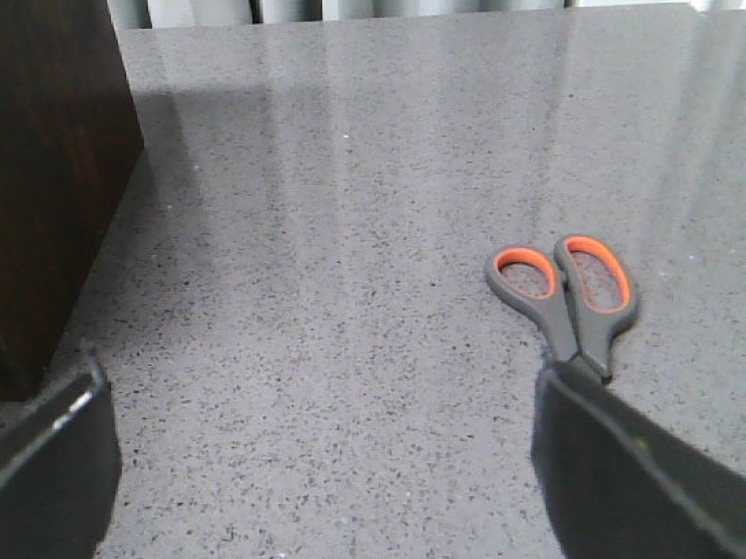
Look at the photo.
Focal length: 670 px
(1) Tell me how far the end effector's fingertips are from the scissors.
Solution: 0.261 m
